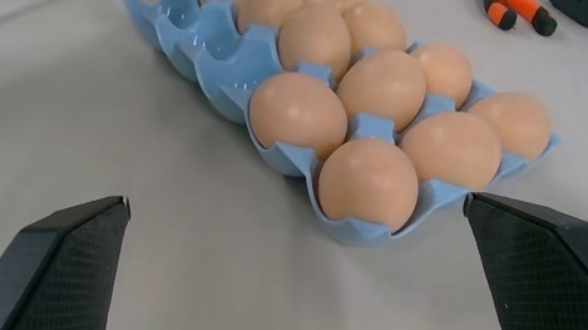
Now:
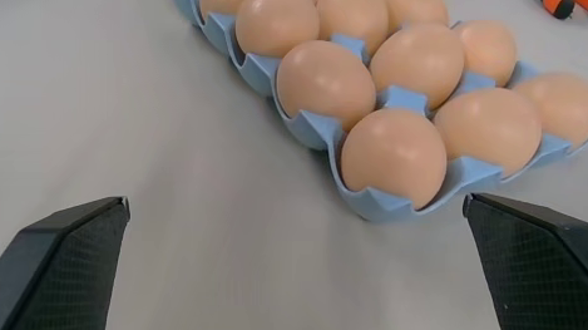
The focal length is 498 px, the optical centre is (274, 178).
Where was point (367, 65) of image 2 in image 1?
[336, 93]
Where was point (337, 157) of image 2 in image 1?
[315, 187]
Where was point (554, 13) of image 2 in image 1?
[499, 24]
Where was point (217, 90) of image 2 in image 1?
[188, 120]
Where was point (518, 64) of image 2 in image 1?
[473, 83]
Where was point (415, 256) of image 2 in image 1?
[393, 277]
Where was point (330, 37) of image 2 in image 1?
[297, 65]
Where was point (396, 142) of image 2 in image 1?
[371, 172]
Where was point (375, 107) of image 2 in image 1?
[347, 135]
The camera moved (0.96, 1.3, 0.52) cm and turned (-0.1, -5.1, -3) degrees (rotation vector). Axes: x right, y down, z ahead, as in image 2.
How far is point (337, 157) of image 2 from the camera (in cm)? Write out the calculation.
Same point in image 1: (315, 187)
Lens distortion: small
With the camera's turn undone = (315, 187) rotated by (0.1, 5.1, 3) degrees = (360, 190)
Shift in y = 190 - 157 = 33 px
Pixels from centre = 190 - 178 = 12 px
Depth = (focal length * move down - pixels from centre * move ahead) / shift = (498 * 1.3 - 12 * 0.52) / 33 = (647.4 - 6.24) / 33 = 641.16 / 33 = 19.4 cm
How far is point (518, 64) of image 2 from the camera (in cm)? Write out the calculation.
Same point in image 1: (473, 83)
Lens distortion: small
With the camera's turn undone = (473, 83) rotated by (0.1, 5.1, 3) degrees = (532, 90)
Shift in y = 90 - 64 = 26 px
Pixels from centre = 90 - 178 = -88 px
Depth = (focal length * move down - pixels from centre * move ahead) / shift = (498 * 1.3 - (-88) * 0.52) / 26 = (647.4 - (-45.76)) / 26 = 693.16 / 26 = 26.7 cm
